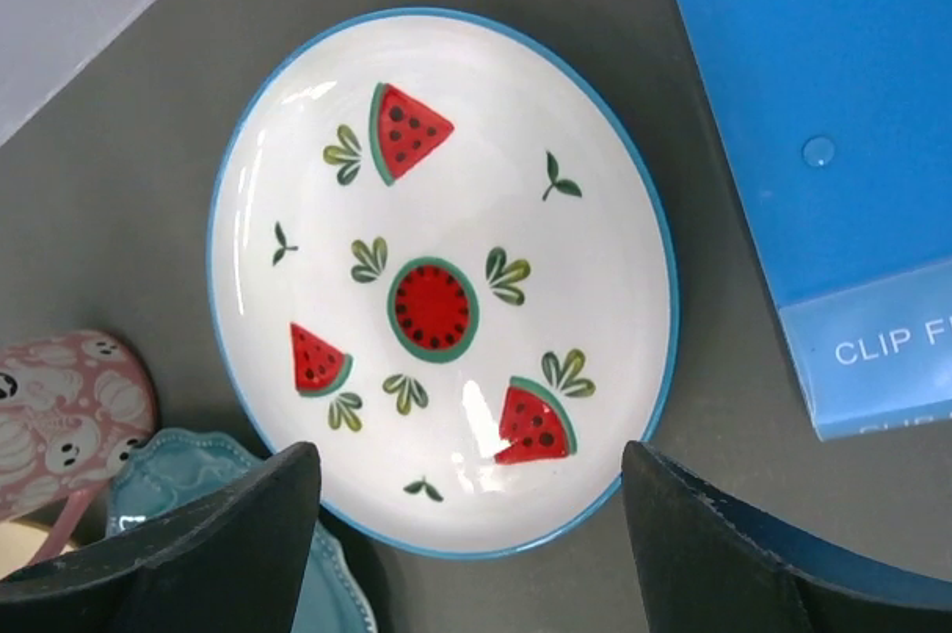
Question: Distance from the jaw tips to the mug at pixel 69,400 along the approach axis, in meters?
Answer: 0.105 meters

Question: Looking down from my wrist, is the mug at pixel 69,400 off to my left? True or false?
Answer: true

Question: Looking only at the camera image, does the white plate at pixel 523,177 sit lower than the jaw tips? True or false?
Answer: false

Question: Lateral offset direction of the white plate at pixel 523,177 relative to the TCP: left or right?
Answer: right

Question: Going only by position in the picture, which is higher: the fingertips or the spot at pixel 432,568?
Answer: the fingertips

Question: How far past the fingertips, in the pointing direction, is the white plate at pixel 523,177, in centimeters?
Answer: 10.7 centimeters

